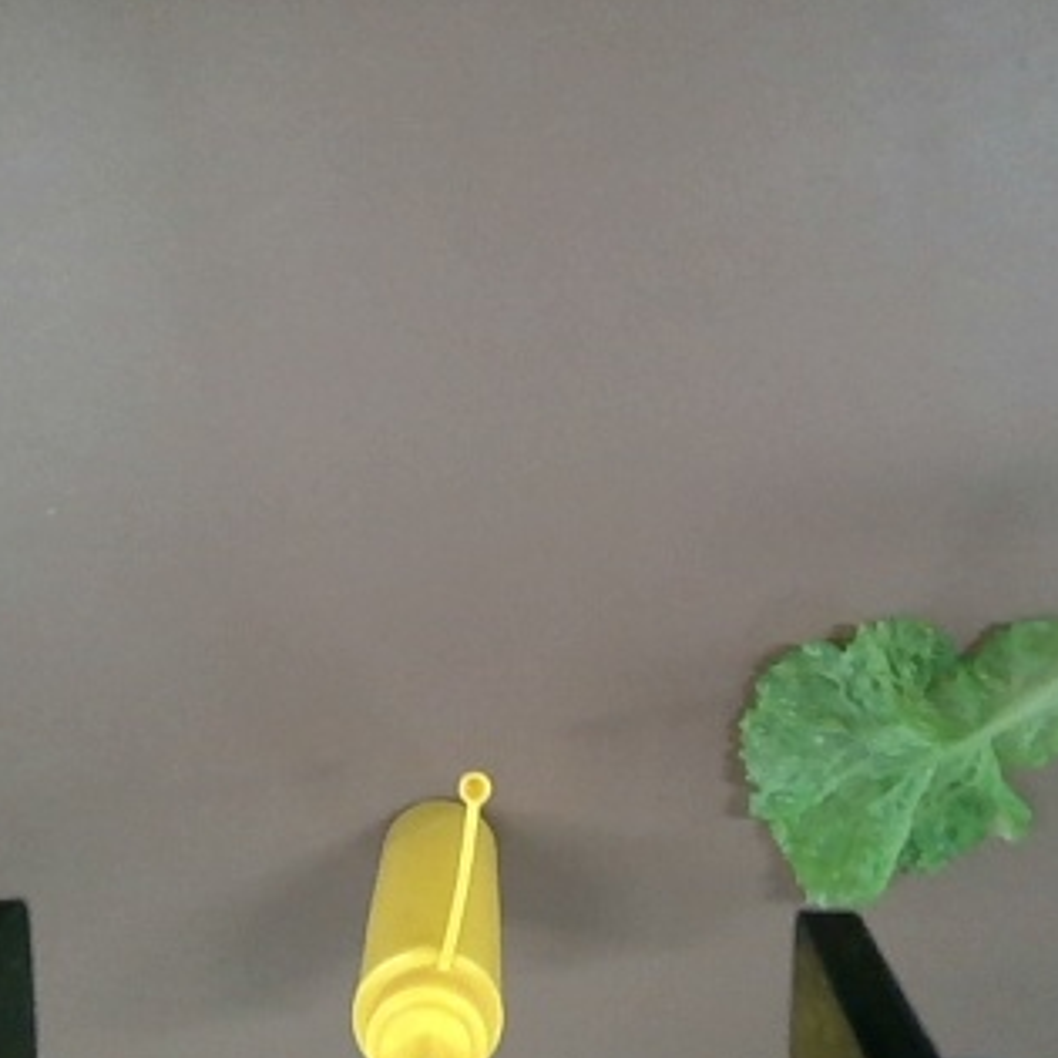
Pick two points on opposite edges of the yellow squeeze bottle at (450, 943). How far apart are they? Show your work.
Physical size ≈ 4.4 cm
Opposite edges: (367, 943), (498, 943)
Size in the image = 498 - 367 = 131 px
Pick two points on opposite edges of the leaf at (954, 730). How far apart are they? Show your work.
Physical size ≈ 9.9 cm
Opposite edges: (907, 620), (999, 833)
Size in the image = sqrt((999 - 907)^2 + (833 - 620)^2) = 232 px
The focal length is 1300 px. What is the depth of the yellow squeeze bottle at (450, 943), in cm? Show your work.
Depth = focal length * physical size / size in the image = 1300 * 4.4 / 131 = 43.7 cm
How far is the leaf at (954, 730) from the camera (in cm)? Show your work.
Depth = focal length * physical size / size in the image = 1300 * 9.9 / 232 = 55.5 cm
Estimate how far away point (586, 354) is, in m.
0.530
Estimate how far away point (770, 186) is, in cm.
52.7
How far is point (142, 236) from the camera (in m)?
0.519
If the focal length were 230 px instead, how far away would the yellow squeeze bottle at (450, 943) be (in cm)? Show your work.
Depth = focal length * physical size / size in the image = 230 * 4.4 / 131 = 7.7 cm
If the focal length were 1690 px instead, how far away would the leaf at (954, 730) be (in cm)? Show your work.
Depth = focal length * physical size / size in the image = 1690 * 9.9 / 232 = 72.1 cm
